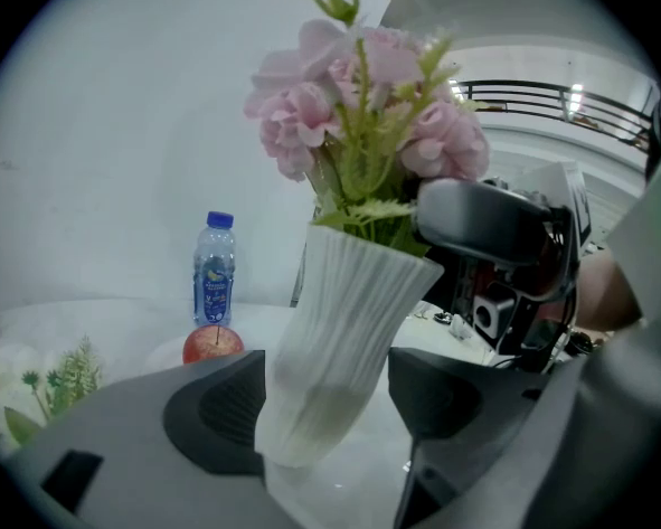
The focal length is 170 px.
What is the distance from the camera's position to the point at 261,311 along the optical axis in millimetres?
382

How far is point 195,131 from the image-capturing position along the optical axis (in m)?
0.208

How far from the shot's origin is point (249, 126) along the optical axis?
26.3 cm

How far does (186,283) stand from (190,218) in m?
0.143

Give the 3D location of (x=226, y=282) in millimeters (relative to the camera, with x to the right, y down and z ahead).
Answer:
(-171, 29, 249)

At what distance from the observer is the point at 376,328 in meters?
0.069

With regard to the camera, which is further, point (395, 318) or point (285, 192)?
point (285, 192)

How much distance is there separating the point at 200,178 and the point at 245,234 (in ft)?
0.486

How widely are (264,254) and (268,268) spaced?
42mm

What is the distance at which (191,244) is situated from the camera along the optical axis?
11.16 inches

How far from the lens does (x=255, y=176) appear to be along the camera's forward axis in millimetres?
312

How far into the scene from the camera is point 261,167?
1.022ft

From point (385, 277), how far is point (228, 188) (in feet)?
1.175

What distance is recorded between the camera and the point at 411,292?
0.065 meters

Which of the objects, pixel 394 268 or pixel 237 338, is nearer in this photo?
pixel 394 268

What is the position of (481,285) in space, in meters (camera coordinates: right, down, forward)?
(0.126, 0.017, 0.113)

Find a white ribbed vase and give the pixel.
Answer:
[341, 338]
